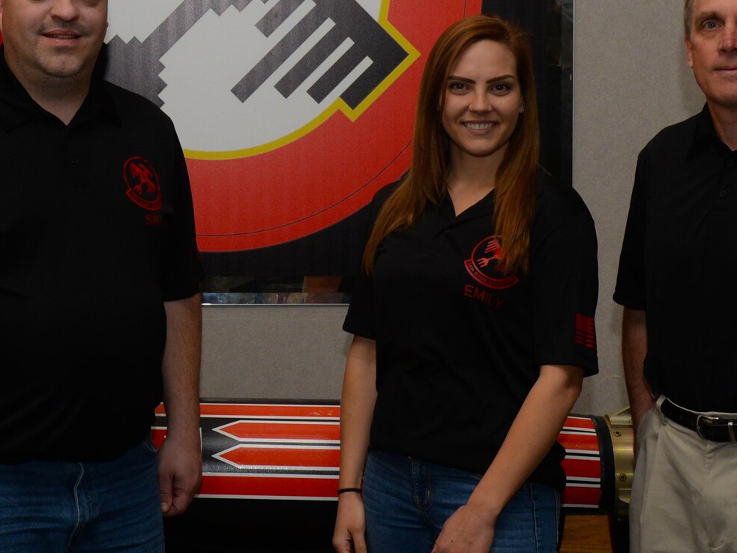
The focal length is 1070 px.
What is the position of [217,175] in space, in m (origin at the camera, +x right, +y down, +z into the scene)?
(-0.35, -0.23, 2.45)

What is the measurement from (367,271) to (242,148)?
858 millimetres

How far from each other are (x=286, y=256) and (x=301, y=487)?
0.71m

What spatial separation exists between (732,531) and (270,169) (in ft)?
4.11

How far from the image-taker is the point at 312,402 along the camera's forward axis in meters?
2.18

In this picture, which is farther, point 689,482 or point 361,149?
point 361,149

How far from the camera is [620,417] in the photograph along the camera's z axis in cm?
209

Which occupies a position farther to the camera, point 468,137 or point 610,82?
point 610,82

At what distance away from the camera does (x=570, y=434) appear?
1.98m

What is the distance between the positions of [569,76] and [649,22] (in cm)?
23

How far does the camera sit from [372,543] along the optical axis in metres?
1.62

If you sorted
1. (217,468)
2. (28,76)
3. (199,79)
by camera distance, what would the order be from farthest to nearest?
(199,79), (217,468), (28,76)

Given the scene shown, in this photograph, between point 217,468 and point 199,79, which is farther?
point 199,79

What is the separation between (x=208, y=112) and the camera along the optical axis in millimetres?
2434

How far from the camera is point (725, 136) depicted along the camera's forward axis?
1.76m

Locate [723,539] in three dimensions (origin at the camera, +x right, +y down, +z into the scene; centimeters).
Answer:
(52, 39, 169)

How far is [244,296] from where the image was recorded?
250 cm

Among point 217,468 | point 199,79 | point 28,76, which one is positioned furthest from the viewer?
point 199,79

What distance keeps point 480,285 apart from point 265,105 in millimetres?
1070

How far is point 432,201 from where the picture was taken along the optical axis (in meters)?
1.65

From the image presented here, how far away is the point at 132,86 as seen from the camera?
7.94ft

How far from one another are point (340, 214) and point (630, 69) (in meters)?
0.76

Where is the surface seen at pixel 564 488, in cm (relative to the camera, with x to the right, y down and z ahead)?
(30, 33, 174)
